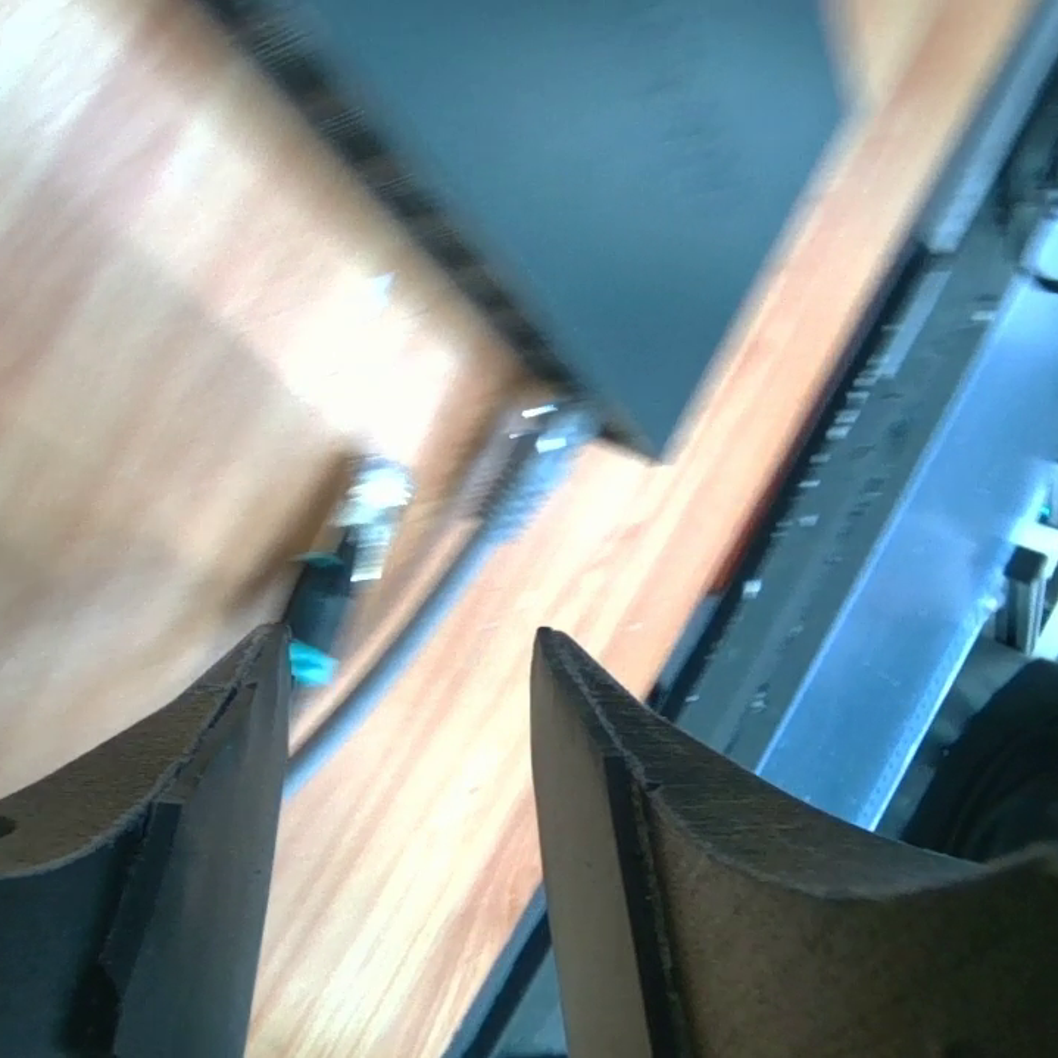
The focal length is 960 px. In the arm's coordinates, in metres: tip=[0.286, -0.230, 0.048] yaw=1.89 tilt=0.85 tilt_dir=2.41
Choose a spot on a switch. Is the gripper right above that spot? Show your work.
Switch: at (612, 177)
Where the gripper would land: (256, 566)
Offset right in the image ≈ 0.068 m
Offset up in the image ≈ 0.064 m
Image right, in the arm's axes = (cos(yaw), sin(yaw)) = (cos(1.89), sin(1.89)) = (-0.314, 0.949)
Image up, in the arm's axes = (-sin(yaw), cos(yaw)) = (-0.949, -0.314)
Move = offset right × image right + offset up × image up = 0.068 × (-0.314, 0.949) + 0.064 × (-0.949, -0.314) = (-0.082, 0.044) m
New position = tip + move = (0.286, -0.230) + (-0.082, 0.044) = (0.204, -0.186) m
Length of the move = √((-0.082)² + 0.044²) = 0.093 m
Lined up (within 0.02 m)? 0.093 ≥ 0.02, so no
